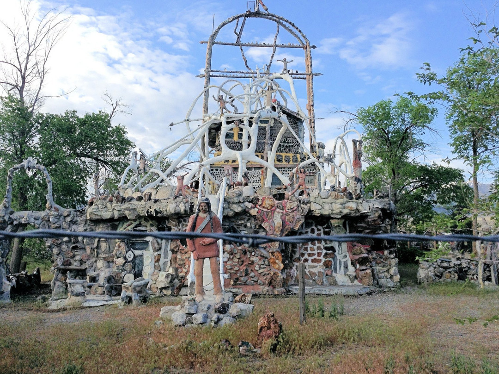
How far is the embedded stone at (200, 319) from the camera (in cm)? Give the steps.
Endpoints: (191, 318), (207, 318)
Real size ≈ 29.6 cm
Apparent size = 207 - 191 = 16 px
Focal length ≈ 410 px
Depth = focal length × real size / apparent size = 410 × 29.6 / 16 = 758.5 cm
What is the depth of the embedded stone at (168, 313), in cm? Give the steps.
Endpoints: (160, 310), (177, 310)
Real size ≈ 35.1 cm
Apparent size = 177 - 160 = 17 px
Depth = focal length × real size / apparent size = 410 × 35.1 / 17 = 846.5 cm
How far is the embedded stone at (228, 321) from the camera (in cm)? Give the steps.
Endpoints: (217, 323), (236, 320)
Real size ≈ 34.6 cm
Apparent size = √((236 - 217)² + (323 - 320)²) = 19 px
Depth = focal length × real size / apparent size = 410 × 34.6 / 19 = 746.6 cm
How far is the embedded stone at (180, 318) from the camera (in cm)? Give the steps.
Endpoints: (171, 317), (186, 317)
Real size ≈ 28.3 cm
Apparent size = 186 - 171 = 15 px
Depth = focal length × real size / apparent size = 410 × 28.3 / 15 = 773.5 cm
